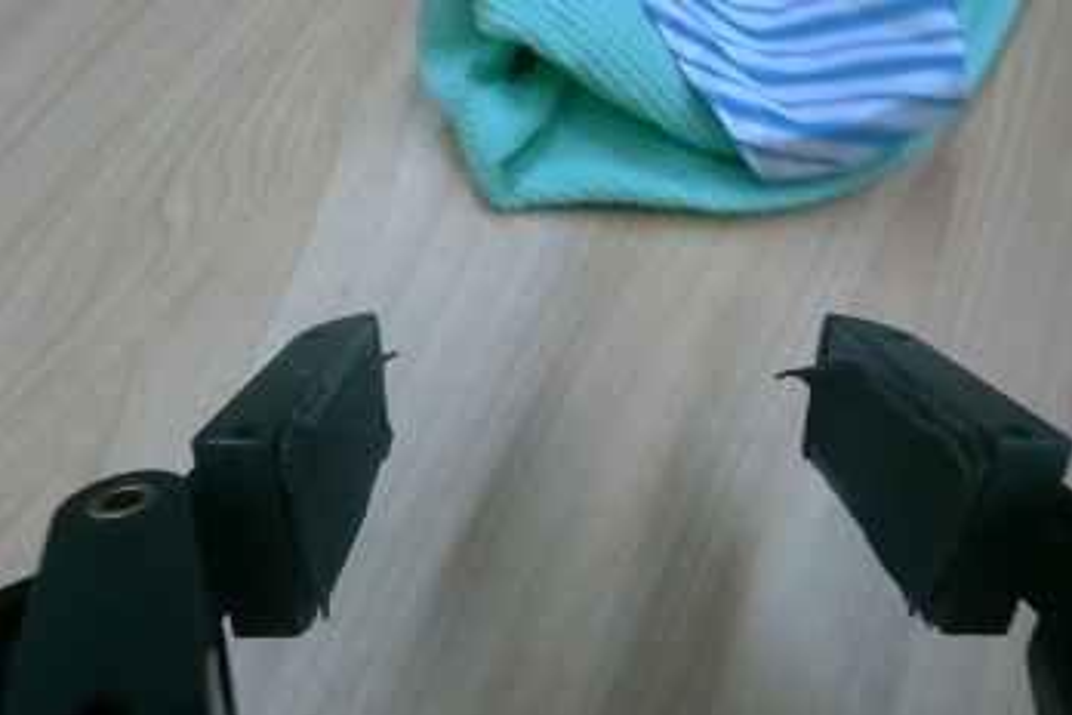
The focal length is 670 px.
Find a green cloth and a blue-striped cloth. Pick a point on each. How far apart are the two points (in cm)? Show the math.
Green cloth: at (586, 124), depth ≈ 15.7 cm
Blue-striped cloth: at (827, 75), depth ≈ 14.4 cm
Difference in the image plane ≈ 5.2 cm
Depth difference = 15.7 - 14.4 = 1.3 cm
Distance = √(difference in the image plane² + depth difference²) = √(5.2² + 1.3²) = 5.4 cm
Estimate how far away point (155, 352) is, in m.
0.141
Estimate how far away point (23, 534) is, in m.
0.126
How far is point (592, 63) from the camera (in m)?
0.139
